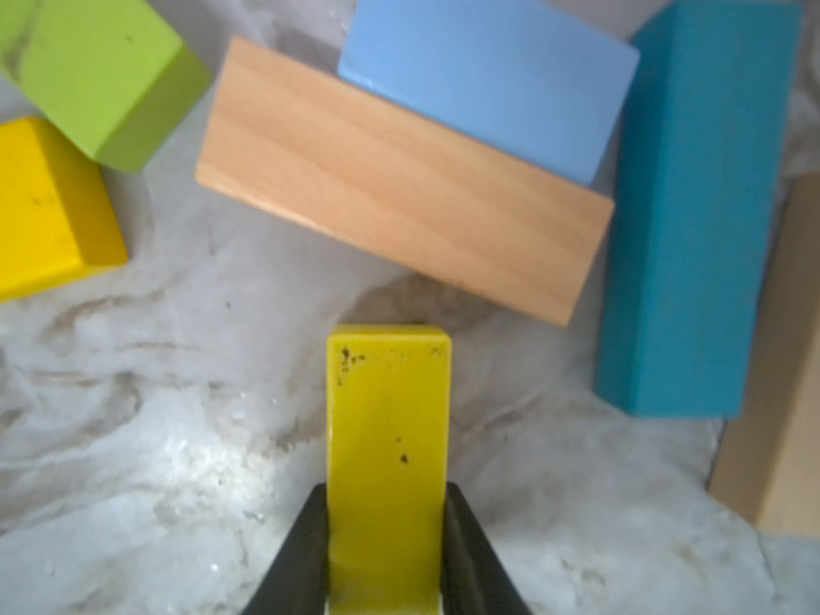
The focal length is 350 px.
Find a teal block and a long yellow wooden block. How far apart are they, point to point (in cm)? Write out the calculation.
Teal block: at (705, 103), depth ≈ 7.6 cm
Long yellow wooden block: at (388, 364), depth ≈ 7.6 cm
Difference in the image plane ≈ 8.9 cm
Depth difference = 7.6 - 7.6 = 0.0 cm
Straight-line distance = √(difference in the image plane² + depth difference²) = √(8.9² + 0.0²) = 8.9 cm
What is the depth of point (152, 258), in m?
0.09
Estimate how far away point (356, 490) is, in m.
0.08
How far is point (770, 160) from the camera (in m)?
0.08
